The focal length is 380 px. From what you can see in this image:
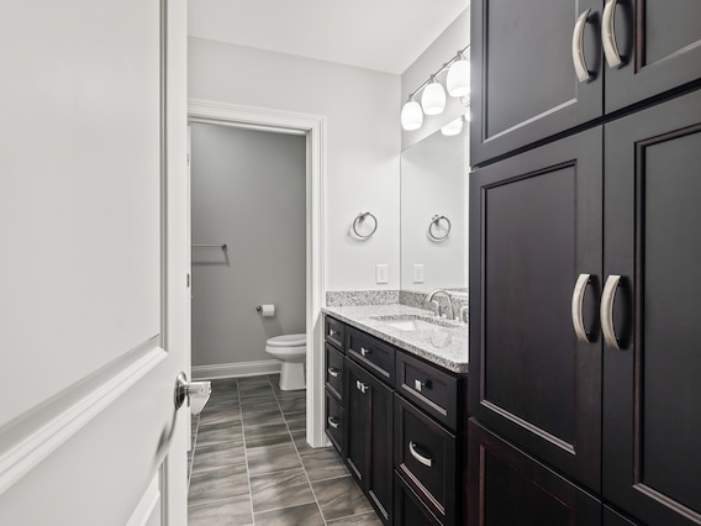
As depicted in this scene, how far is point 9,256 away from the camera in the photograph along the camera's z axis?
0.25 m

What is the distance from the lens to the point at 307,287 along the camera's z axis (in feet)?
8.62

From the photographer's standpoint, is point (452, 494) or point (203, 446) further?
point (203, 446)

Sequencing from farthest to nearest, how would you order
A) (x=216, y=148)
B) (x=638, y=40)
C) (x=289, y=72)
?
(x=216, y=148) → (x=289, y=72) → (x=638, y=40)

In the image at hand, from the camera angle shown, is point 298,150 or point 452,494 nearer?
point 452,494

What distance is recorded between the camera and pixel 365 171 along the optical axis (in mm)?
2635

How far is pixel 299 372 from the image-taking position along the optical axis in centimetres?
351

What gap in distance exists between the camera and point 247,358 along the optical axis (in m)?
3.88

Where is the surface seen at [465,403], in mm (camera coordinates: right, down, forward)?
(339, 413, 1124)

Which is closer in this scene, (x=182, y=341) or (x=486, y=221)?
(x=182, y=341)

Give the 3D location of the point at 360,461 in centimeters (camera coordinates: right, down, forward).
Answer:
(5, 99, 189)

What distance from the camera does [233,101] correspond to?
93.1 inches

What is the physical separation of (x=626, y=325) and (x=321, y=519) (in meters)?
1.66

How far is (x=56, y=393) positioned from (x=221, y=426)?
2.73 meters

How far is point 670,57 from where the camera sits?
0.61 metres

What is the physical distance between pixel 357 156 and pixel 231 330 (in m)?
2.24

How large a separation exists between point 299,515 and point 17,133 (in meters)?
1.99

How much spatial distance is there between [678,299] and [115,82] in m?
0.83

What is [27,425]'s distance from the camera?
27cm

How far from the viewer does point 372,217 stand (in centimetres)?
264

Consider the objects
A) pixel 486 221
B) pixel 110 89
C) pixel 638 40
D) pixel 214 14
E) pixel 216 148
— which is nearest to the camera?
pixel 110 89

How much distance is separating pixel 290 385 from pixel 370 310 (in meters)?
1.51

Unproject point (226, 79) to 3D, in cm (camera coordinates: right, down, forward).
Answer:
(-77, -114, 235)
